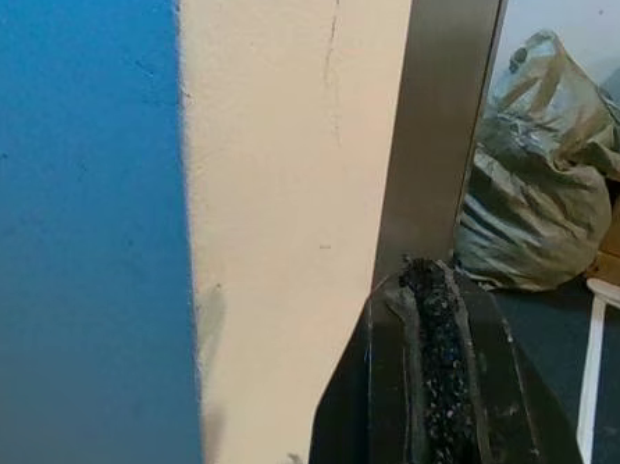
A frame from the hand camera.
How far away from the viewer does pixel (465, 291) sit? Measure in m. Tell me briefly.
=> Depth: 0.086 m.
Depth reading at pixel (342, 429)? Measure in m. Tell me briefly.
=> Roughly 0.074 m from the viewpoint.
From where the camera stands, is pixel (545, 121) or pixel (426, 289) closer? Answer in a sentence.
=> Pretty sure it's pixel (426, 289).
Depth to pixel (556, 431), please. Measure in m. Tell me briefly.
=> 0.068 m or so.
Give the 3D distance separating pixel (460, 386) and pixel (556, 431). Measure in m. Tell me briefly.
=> 0.013 m or so.
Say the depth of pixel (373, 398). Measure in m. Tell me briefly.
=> 0.073 m.
